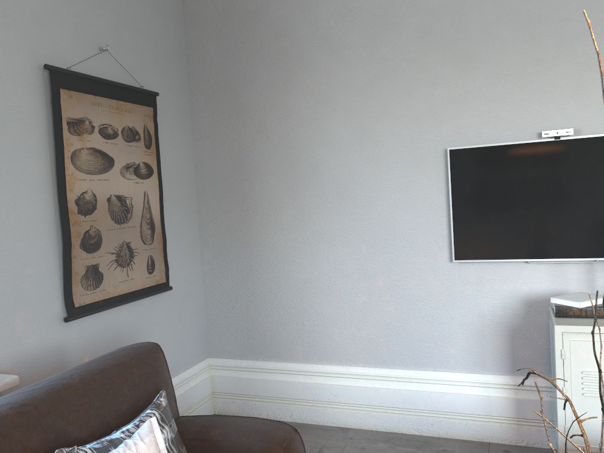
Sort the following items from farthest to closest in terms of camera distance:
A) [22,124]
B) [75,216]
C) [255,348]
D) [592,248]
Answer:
[255,348] > [592,248] > [75,216] > [22,124]

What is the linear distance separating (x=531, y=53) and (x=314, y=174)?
1305 millimetres

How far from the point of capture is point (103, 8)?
274cm

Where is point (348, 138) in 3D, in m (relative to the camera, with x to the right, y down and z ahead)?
(0.26, -0.50, 3.08)

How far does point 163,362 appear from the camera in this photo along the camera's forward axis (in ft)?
7.00

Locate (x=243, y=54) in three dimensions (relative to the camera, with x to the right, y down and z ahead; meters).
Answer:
(-0.36, -1.05, 3.28)

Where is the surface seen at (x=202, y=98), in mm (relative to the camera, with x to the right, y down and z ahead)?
(-626, -806, 3403)

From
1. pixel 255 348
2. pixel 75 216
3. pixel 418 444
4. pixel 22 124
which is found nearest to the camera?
pixel 22 124

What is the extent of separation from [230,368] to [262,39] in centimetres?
205

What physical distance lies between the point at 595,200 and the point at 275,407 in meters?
2.14

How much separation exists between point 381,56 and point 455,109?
51 cm

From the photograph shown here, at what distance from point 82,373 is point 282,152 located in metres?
1.82

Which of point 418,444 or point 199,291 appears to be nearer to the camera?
point 418,444

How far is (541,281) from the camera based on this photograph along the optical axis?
9.05 ft

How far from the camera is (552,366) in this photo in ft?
8.37

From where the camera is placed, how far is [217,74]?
335 centimetres

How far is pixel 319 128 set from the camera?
313 cm

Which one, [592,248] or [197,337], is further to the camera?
[197,337]

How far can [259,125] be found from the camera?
327 cm

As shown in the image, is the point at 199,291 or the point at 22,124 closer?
the point at 22,124

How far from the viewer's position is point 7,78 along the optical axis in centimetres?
221

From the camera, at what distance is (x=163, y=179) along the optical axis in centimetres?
316

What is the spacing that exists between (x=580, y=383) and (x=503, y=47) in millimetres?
1650
